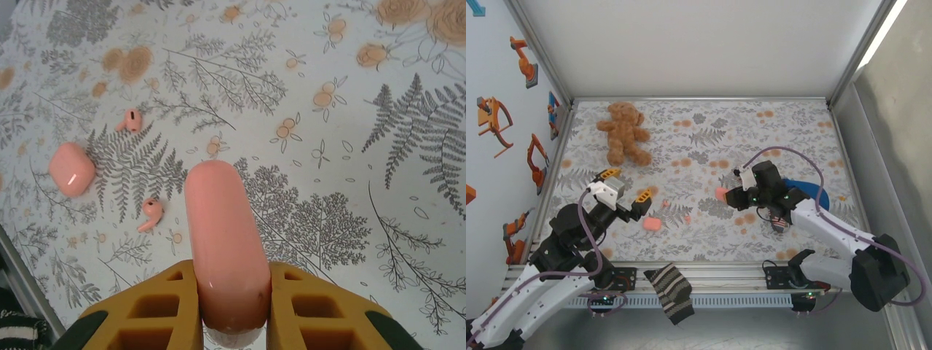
(1) Which sits closer to the camera, the surface at (x=254, y=43) or the table at (x=379, y=240), in this frame? Answer in a sentence.
Solution: The closer one is the table at (x=379, y=240).
(2) Not the pixel distance, the real one: how far is the surface at (x=45, y=117) from the table at (x=379, y=240)? No need to be exact. Tell me briefly.
Solution: Just about 0.41 meters.
(3) Which sits in front relative to the camera, the surface at (x=148, y=340) or the surface at (x=45, y=117)? Answer in a sentence.
Solution: It looks like the surface at (x=148, y=340) is nearer.
(4) Between the surface at (x=242, y=71) and the surface at (x=258, y=275), which is nearer the lens? Tell me briefly.
Solution: The surface at (x=258, y=275).
(5) Estimate how far from the lens the case at (x=222, y=240) is. No need to be exact. Answer in a sentence.
Solution: Its depth is about 0.08 meters.
(6) Farther one, the surface at (x=338, y=187) or the surface at (x=341, y=291)? Answer in a sentence.
Solution: The surface at (x=338, y=187) is deeper.
(7) Compute the norm of the vector from the case at (x=222, y=240) to the surface at (x=148, y=340). No need to be exact. Tell me briefly.
Solution: About 0.03 meters, straight-line.
